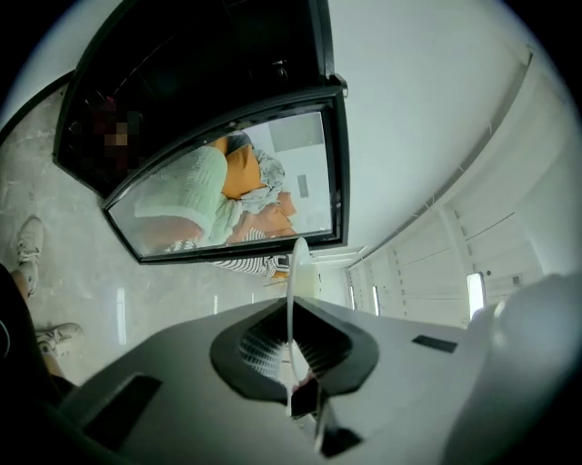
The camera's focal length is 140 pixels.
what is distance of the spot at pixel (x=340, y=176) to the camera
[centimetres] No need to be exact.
27
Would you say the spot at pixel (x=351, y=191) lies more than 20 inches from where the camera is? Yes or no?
Yes.
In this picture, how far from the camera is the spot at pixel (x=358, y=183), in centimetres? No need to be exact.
114
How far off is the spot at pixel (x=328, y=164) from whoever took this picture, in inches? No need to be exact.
11
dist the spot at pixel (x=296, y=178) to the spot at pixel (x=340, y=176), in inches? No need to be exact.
4
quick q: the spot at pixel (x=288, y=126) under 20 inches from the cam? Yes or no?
Yes.
